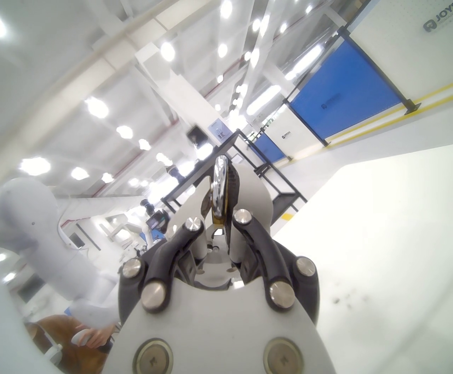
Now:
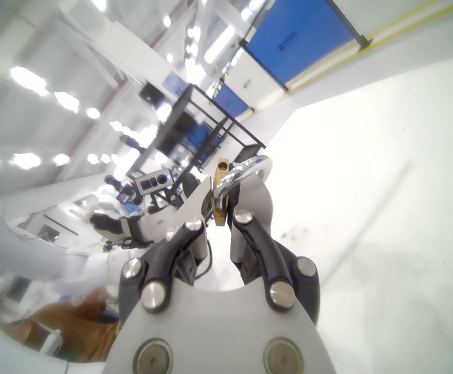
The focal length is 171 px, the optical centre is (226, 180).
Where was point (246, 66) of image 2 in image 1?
[287, 120]
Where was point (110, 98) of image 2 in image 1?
[161, 134]
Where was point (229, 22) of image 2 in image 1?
[275, 83]
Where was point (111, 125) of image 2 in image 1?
[156, 156]
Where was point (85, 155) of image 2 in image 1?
[128, 178]
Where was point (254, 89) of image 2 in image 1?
[293, 140]
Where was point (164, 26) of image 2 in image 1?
[217, 81]
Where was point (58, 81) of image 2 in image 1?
[122, 115]
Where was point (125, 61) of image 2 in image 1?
[181, 106]
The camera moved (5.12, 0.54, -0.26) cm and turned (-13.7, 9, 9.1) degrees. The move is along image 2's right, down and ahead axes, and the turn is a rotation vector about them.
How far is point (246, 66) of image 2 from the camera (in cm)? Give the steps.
Same point in image 1: (287, 120)
Lens distortion: small
Corrected for the turn = (287, 120) rotated by (13.7, -9, -9.1) degrees = (250, 65)
Shift in x = 250 - 246 = 4 px, too small to triangulate
Depth: about 314.5 cm
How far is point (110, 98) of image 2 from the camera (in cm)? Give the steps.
Same point in image 1: (161, 134)
Lens distortion: too large to triangulate
Depth: about 395.0 cm
